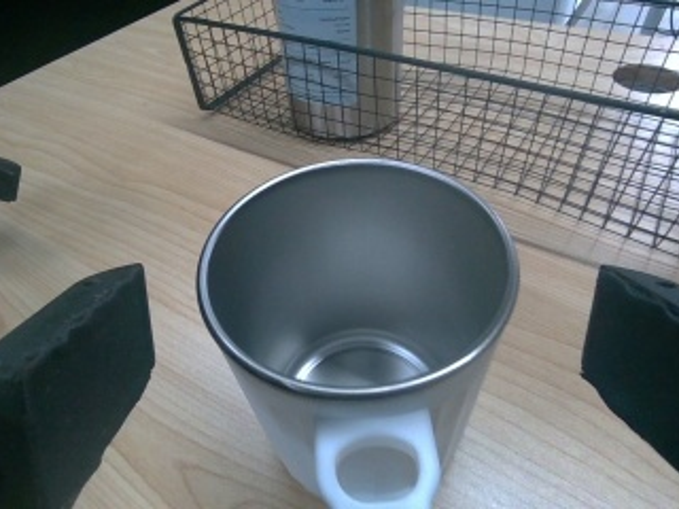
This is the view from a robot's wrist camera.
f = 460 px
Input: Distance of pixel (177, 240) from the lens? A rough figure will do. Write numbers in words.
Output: Twenty-nine centimetres
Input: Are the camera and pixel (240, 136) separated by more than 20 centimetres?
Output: Yep
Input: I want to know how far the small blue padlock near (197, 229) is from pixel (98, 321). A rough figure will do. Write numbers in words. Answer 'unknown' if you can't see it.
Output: unknown
